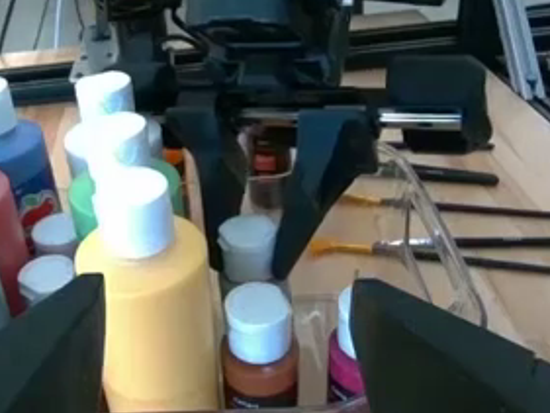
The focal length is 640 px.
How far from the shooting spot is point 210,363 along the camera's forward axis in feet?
0.84

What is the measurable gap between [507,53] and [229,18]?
1.569ft

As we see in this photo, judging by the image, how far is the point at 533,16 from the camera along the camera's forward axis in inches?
29.77

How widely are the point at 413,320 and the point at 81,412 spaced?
0.158ft

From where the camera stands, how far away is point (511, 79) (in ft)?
2.17

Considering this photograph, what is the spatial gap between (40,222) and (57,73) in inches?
17.93

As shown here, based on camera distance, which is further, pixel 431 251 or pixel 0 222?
pixel 431 251

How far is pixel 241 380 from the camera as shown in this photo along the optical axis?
262mm

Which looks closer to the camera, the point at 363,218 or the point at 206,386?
the point at 206,386

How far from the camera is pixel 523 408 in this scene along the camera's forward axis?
69mm

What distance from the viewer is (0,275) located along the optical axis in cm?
26.9

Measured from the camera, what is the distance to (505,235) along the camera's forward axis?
0.47 meters

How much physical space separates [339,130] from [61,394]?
0.739ft

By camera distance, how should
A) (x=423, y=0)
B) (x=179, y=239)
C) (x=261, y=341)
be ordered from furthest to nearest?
1. (x=423, y=0)
2. (x=261, y=341)
3. (x=179, y=239)

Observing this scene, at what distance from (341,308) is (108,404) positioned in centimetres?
10.4

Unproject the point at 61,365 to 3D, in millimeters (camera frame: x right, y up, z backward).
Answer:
(-27, -20, -77)

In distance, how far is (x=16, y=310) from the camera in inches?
10.88

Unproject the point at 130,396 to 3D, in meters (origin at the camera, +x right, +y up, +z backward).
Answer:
(-0.057, -0.075, -0.245)

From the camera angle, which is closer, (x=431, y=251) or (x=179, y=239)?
(x=179, y=239)

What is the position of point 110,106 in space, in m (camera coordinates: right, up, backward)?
(-0.078, 0.047, -0.290)

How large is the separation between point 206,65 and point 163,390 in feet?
0.53

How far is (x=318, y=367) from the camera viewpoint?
0.37 metres

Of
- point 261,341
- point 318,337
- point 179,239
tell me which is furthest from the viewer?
point 318,337
